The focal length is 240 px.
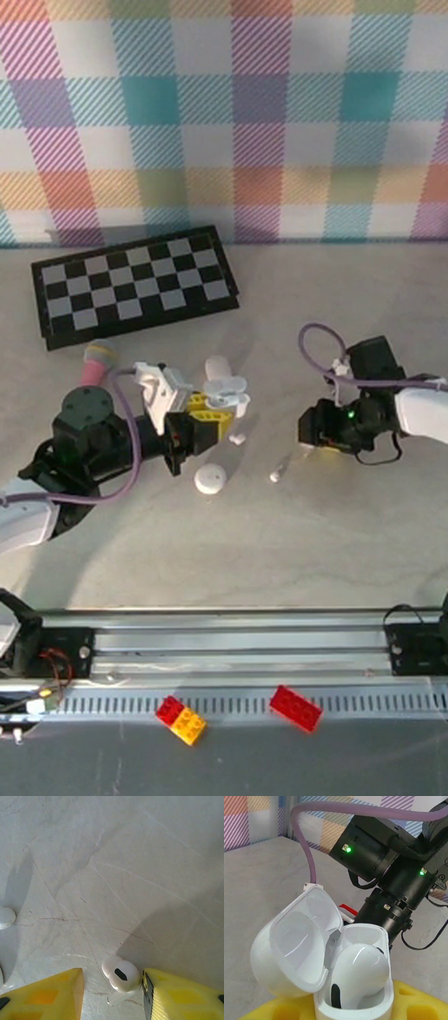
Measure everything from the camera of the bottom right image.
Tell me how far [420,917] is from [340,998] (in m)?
0.50

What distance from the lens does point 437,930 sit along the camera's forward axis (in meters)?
0.50

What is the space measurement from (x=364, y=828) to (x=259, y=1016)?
0.22 metres

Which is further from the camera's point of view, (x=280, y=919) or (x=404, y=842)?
(x=404, y=842)

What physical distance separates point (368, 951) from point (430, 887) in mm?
233

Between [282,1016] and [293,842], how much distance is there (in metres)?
0.74

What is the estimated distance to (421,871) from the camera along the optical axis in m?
0.26

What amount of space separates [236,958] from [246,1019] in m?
0.32

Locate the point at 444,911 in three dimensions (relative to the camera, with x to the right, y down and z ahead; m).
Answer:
(0.268, 0.008, 0.574)

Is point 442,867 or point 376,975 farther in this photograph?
point 442,867

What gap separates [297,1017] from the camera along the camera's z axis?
72mm

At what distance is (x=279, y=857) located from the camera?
658mm

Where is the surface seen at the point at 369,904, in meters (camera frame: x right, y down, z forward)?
(0.040, -0.004, 0.284)

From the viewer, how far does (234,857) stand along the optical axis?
0.61 metres

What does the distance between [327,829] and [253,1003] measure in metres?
0.62

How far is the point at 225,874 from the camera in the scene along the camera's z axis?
21.36 inches

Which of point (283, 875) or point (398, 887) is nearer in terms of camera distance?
point (398, 887)

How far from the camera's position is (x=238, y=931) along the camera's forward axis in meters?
0.40

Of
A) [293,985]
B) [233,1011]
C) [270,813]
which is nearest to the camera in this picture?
[293,985]

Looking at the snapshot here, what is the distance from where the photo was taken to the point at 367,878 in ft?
0.91

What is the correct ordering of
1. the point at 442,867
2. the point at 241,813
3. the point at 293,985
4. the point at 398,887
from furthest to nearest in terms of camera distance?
the point at 241,813 → the point at 398,887 → the point at 442,867 → the point at 293,985

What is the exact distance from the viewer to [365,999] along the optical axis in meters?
0.07

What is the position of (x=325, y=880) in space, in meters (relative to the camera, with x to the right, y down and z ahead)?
(-0.026, -0.070, 0.601)
